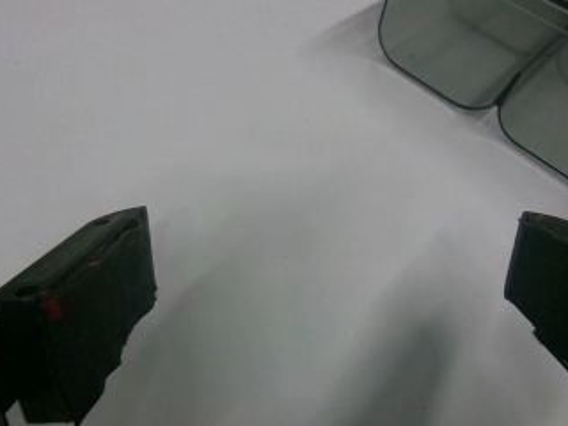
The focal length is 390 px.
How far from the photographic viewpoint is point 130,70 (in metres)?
0.158

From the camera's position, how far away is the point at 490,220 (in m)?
0.133

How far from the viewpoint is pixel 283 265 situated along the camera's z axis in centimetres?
11.8

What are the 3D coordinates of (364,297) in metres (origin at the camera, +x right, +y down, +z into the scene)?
(0.024, 0.025, 0.115)

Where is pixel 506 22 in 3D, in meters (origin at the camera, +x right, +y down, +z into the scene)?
(0.117, -0.100, 0.198)

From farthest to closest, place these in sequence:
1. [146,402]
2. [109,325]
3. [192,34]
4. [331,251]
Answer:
[192,34], [331,251], [146,402], [109,325]

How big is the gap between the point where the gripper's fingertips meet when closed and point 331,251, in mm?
10

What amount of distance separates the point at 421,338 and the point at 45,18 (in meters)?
0.198

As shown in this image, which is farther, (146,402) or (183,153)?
(183,153)

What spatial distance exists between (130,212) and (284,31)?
0.132 m

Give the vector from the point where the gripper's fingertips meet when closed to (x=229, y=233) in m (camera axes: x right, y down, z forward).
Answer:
(-0.030, -0.001, 0.009)

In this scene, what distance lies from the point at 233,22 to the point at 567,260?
0.166m

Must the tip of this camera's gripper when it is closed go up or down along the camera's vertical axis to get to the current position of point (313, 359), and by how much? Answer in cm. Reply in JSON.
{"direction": "down", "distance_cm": 3.2}

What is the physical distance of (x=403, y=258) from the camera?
12.3 centimetres

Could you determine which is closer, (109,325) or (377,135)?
(109,325)

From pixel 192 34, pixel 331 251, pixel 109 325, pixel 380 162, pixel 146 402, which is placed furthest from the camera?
pixel 192 34

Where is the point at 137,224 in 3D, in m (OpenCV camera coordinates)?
(-0.032, 0.003, 0.085)

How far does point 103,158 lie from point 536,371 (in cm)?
15.1

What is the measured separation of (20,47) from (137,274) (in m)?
0.135

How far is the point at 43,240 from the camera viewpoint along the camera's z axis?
117 millimetres

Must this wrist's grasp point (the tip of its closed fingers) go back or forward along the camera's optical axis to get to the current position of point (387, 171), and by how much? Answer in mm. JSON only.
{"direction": "forward", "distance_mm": 27}

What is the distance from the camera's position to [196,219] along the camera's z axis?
124 mm

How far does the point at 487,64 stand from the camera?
0.581 ft

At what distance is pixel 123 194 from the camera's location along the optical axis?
0.127 m

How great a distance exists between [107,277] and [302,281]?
5.8 cm

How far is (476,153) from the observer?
149 mm

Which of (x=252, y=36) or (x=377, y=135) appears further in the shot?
(x=252, y=36)
